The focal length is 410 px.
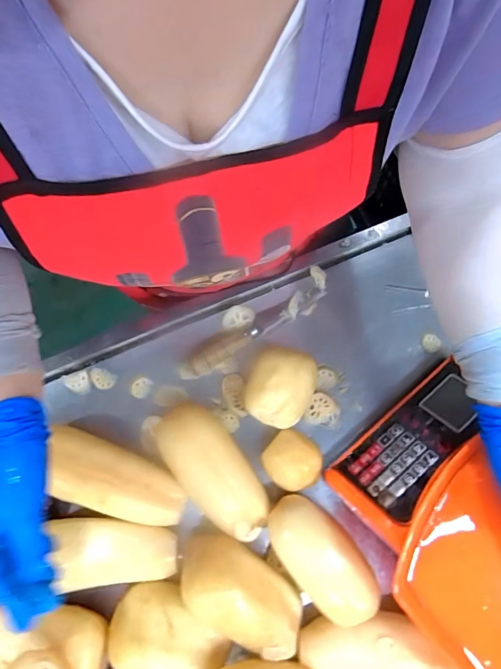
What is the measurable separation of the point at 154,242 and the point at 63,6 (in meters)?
0.119

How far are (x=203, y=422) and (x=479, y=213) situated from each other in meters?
0.338

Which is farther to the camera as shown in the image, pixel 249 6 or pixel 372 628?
pixel 372 628

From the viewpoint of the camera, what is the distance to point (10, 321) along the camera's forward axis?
37.2cm

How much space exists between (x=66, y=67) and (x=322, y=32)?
0.118 m

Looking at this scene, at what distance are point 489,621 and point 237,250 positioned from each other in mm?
424

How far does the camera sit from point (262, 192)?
250mm

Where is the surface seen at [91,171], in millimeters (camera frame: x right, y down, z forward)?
(-86, -88, 219)

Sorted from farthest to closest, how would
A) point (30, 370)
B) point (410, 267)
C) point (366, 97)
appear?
point (410, 267) → point (30, 370) → point (366, 97)

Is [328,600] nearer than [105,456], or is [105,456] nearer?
[328,600]

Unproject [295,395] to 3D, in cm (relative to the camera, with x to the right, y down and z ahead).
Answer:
(5.2, 7.0, 46.6)

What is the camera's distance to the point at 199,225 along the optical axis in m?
0.257

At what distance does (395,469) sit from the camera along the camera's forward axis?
1.479 ft

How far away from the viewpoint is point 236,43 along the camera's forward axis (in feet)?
0.632

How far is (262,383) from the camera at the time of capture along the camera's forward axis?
0.476m

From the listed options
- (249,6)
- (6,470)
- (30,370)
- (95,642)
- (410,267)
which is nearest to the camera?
(249,6)

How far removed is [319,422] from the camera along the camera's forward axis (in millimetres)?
510

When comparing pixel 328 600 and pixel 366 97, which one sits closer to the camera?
pixel 366 97

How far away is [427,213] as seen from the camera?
0.357m

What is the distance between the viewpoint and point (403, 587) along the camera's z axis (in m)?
0.367

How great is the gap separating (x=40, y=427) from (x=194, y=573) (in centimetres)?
21.1

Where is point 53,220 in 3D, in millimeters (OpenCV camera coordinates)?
(-113, -65, 232)

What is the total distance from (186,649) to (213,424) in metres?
0.219
